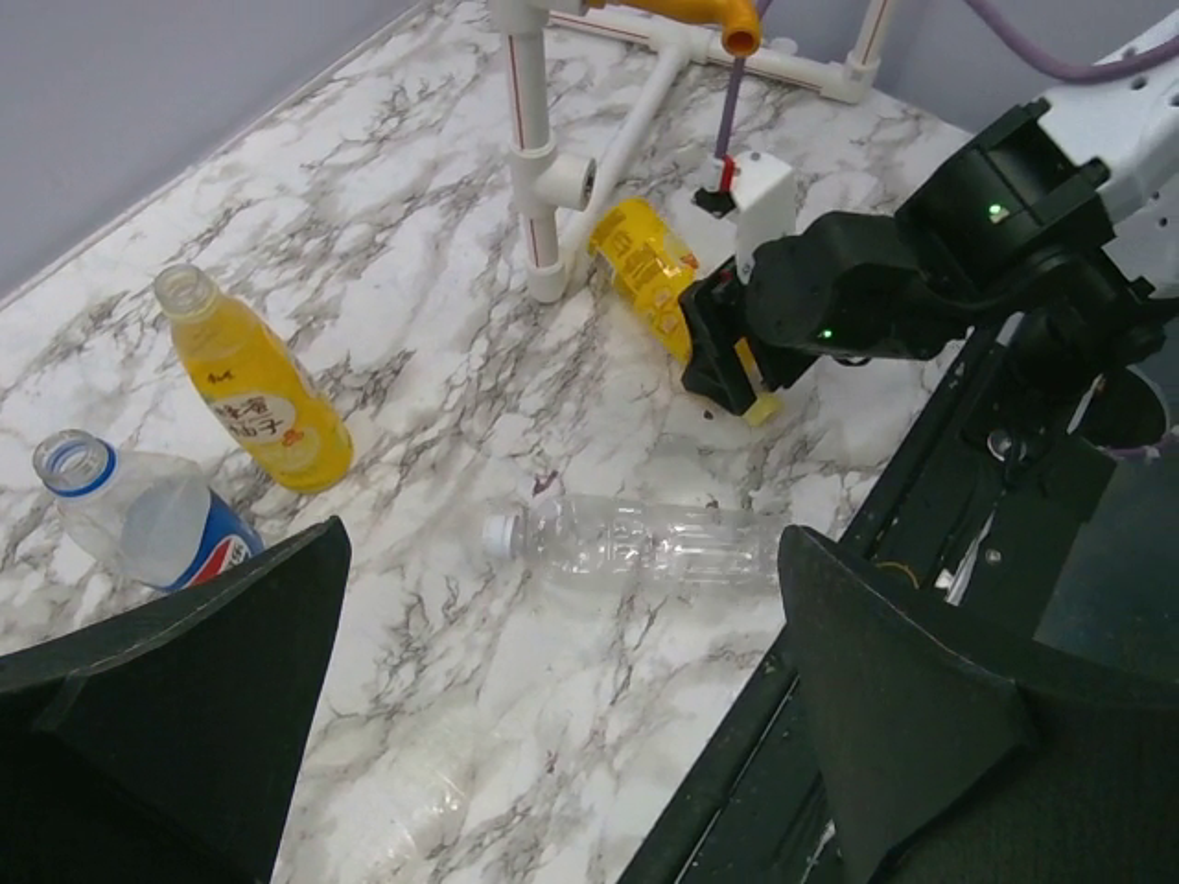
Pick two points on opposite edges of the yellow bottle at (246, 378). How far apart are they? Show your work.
True size ≈ 6.0 cm
Edge pixels: (210, 408), (286, 347)
Size in the image = √((286 - 210)² + (408 - 347)²) = 97 px
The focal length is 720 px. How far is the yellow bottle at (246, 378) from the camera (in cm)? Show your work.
Distance = focal length · true size / size in the image = 720 · 6.0 / 97 = 44.5 cm
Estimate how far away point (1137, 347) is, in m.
0.497
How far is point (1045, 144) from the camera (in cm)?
34.9
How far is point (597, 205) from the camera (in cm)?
67.6
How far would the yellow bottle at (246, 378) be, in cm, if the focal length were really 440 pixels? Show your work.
Distance = focal length · true size / size in the image = 440 · 6.0 / 97 = 27.2 cm
